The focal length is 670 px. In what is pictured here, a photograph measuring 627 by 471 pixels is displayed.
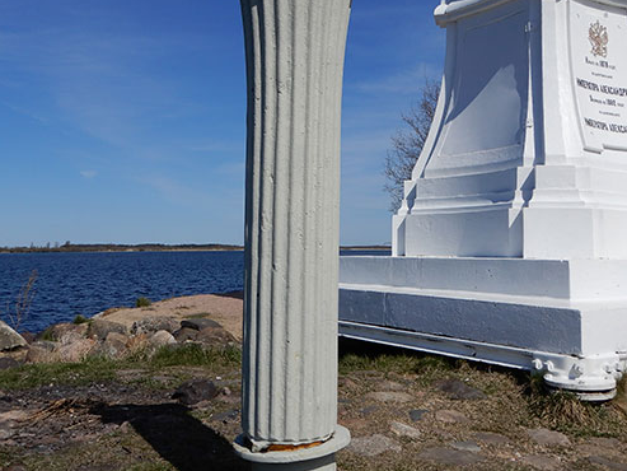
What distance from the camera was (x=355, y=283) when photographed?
28.5 feet

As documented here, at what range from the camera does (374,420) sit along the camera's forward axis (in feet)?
16.2

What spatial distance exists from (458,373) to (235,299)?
1555cm

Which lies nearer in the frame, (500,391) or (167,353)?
(500,391)

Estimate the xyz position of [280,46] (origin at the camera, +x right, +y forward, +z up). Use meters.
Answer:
(-0.15, 3.11, 0.88)

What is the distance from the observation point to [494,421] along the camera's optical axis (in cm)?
503

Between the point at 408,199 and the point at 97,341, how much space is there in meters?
6.86

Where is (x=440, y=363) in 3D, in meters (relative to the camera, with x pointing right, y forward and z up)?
(1.24, 6.64, -1.24)

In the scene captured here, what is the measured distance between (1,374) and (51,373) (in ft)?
1.64

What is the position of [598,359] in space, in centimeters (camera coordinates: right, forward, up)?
(224, 534, -97)

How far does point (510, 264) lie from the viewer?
670 cm

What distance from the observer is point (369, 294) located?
7.73 meters

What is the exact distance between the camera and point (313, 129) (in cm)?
310

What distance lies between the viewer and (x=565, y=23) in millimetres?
7886

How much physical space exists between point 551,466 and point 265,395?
81.3 inches

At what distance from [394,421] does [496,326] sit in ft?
5.68

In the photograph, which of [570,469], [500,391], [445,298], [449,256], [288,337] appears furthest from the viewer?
[449,256]

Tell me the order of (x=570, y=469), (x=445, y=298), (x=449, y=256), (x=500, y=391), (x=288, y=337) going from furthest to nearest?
(x=449, y=256)
(x=445, y=298)
(x=500, y=391)
(x=570, y=469)
(x=288, y=337)

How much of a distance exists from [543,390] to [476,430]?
96 centimetres

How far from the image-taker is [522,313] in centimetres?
589

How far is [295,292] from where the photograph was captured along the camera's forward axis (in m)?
3.04

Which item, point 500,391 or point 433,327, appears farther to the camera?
point 433,327
